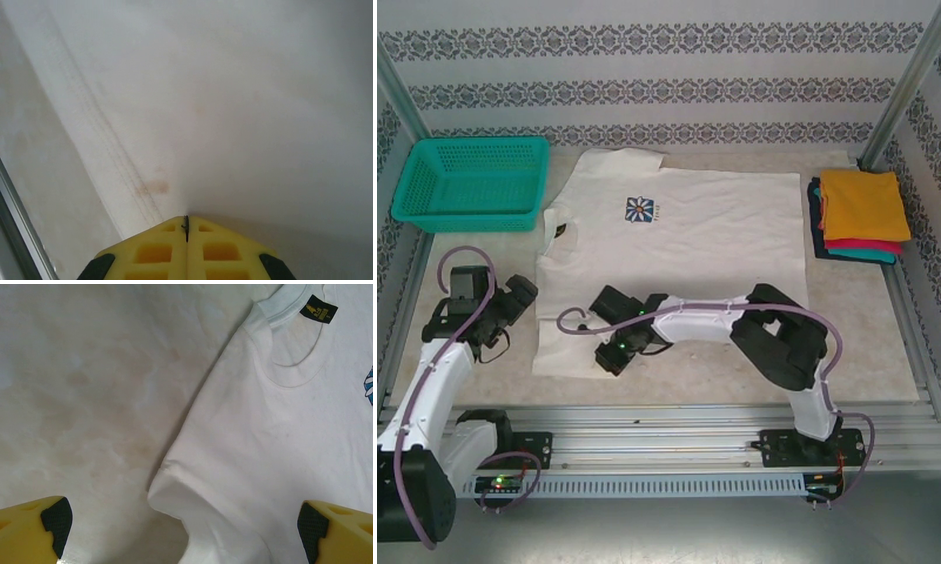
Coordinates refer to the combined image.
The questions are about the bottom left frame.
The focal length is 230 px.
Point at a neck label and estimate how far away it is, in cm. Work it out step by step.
Location: (318, 310)
Edge pixels: (313, 320), (323, 301)
Apparent size = sqrt((323 - 313)^2 + (320 - 301)^2) = 21 px
True size ≈ 2.5 cm
Distance = focal length * true size / apparent size = 230 * 2.5 / 21 = 27.4 cm
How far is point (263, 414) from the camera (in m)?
0.246
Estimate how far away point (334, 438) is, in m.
0.314
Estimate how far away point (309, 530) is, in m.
0.088
